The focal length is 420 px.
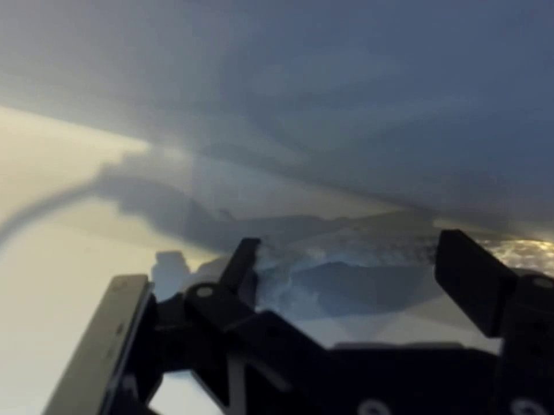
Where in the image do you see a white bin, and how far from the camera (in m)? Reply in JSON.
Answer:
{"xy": [51, 248], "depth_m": 0.153}

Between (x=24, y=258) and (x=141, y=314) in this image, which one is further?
(x=24, y=258)

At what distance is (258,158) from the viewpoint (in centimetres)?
15.1

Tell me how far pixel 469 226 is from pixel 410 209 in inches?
0.94

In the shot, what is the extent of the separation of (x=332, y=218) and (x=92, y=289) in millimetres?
92

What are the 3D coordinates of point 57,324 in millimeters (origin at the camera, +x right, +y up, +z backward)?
(-80, -43, -154)

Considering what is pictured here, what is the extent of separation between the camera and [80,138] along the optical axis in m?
0.15

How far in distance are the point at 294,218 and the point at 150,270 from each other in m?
0.06

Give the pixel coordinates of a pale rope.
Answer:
[379,248]

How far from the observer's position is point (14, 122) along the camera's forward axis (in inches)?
5.97

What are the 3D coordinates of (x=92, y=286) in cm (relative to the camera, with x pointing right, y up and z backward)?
(-6.7, -2.9, -15.4)

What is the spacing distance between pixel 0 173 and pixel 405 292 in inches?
6.11

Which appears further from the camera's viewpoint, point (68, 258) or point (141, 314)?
point (68, 258)

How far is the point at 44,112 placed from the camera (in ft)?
0.49

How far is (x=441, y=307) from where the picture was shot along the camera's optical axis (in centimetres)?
16.2

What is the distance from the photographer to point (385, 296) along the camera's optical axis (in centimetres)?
16.1

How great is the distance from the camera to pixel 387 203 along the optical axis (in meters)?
0.16

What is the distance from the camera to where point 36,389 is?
15.5 centimetres

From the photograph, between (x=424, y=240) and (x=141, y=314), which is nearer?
(x=141, y=314)
